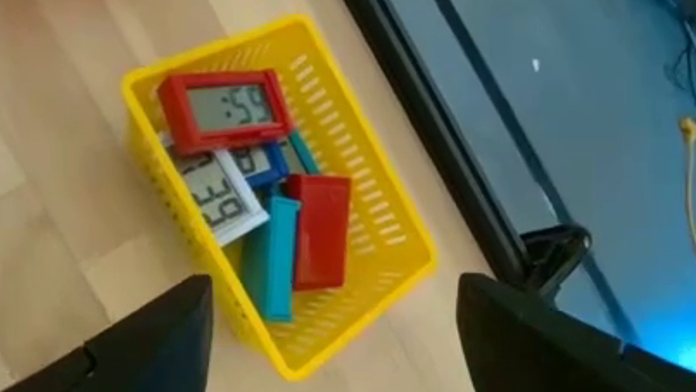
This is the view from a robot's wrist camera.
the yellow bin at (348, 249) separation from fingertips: 229 mm
